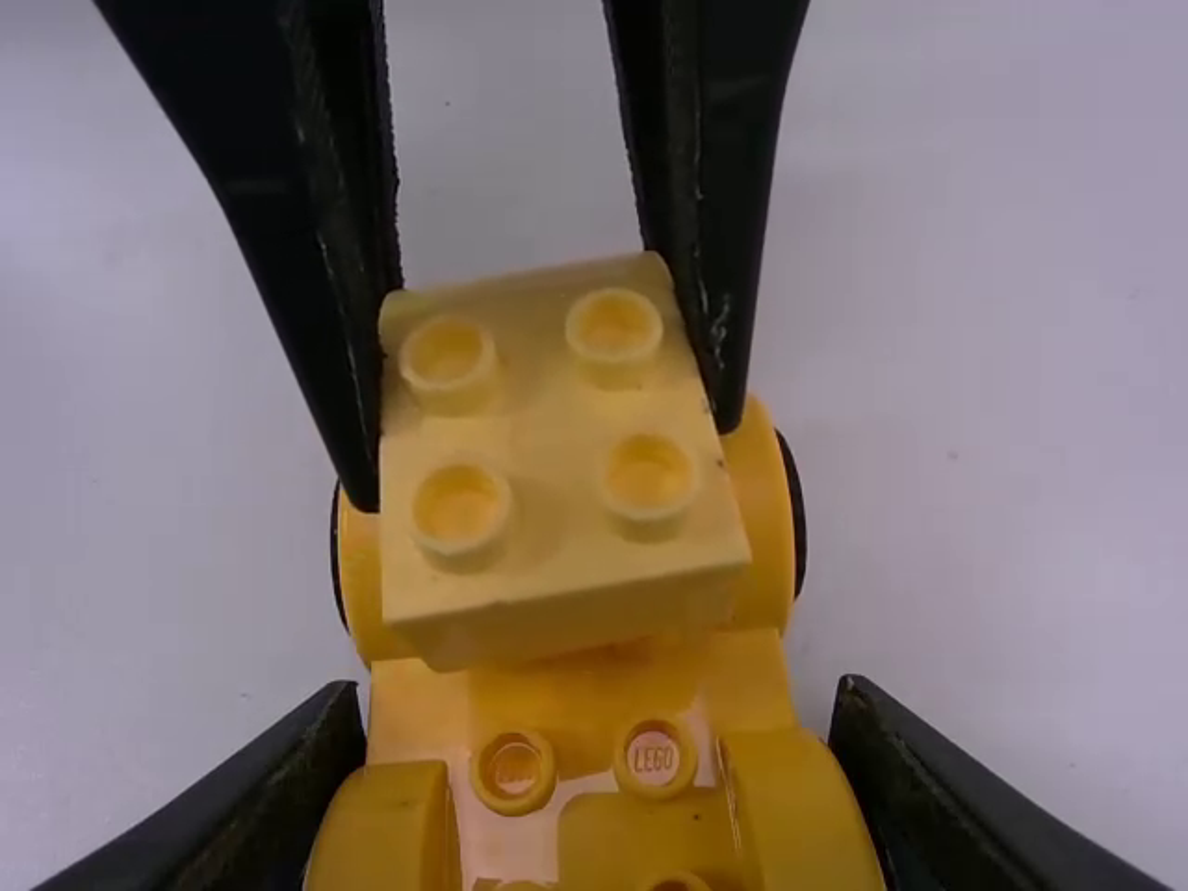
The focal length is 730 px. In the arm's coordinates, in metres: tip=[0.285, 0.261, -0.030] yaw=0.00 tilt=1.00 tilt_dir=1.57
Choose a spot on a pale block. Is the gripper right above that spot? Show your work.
Pale block: at (557, 448)
Spot straight below the gripper: (601, 721)
Error right in the image ≈ -0.004 m
Error up in the image ≈ 0.019 m
Image right, in the arm's axes = (cos(yaw), sin(yaw)) = (cos(0.00), sin(0.00)) = (1.000, 0.000)
Image up, in the arm's axes = (-sin(yaw), cos(yaw)) = (0.000, 1.000)
Move = error right × image right + error up × image up = -0.004 × (1.000, 0.000) + 0.019 × (0.000, 1.000) = (-0.004, 0.019) m
New position = tip + move = (0.285, 0.261) + (-0.004, 0.019) = (0.281, 0.280) m
Distance to move = √((-0.004)² + 0.019²) = 0.019 m
Lined up (within 0.02 m)? 0.019 < 0.02, so yes
